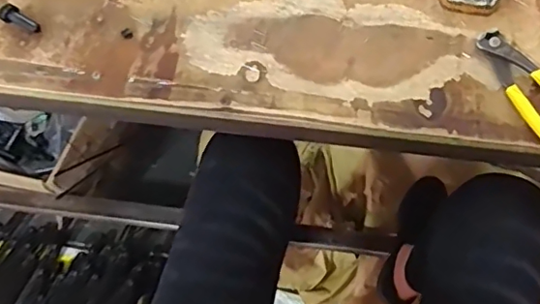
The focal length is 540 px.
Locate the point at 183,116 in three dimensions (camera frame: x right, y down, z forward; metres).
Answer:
(-0.075, -0.035, 0.519)

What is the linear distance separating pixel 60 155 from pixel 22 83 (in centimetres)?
56.5

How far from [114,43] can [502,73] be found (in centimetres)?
37.4

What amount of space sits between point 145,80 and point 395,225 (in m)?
0.638

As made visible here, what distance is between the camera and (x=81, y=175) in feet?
3.721

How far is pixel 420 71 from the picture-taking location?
1.617 ft

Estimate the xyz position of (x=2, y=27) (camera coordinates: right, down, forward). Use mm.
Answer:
(-254, -125, 575)

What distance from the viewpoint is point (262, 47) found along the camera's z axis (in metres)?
0.526

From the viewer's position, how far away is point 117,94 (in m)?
0.532

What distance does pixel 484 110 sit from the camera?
0.464 m

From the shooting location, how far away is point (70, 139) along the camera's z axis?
1.095 meters

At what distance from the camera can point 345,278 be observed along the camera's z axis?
107.3 centimetres

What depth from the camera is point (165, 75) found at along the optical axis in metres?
0.526

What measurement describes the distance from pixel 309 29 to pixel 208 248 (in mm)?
231

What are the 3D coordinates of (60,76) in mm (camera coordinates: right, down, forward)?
(-189, -74, 543)

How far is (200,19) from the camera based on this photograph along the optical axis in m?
0.546

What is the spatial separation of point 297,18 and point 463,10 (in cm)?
16.4
